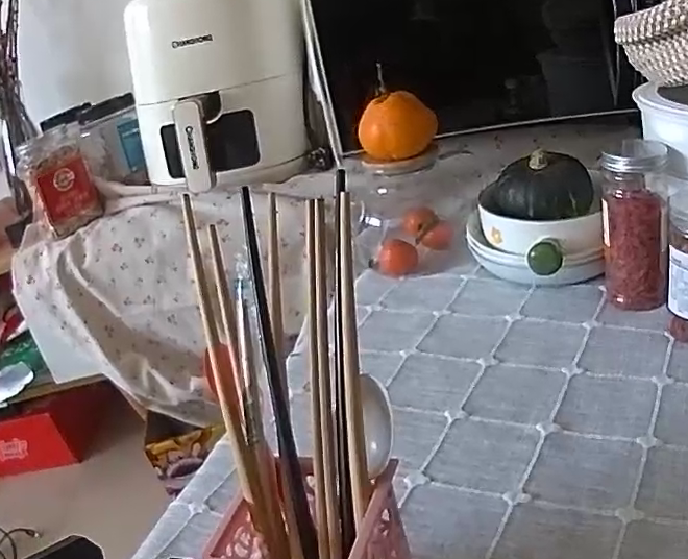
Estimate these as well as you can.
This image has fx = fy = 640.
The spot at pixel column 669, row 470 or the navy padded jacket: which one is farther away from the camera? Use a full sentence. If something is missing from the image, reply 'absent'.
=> absent
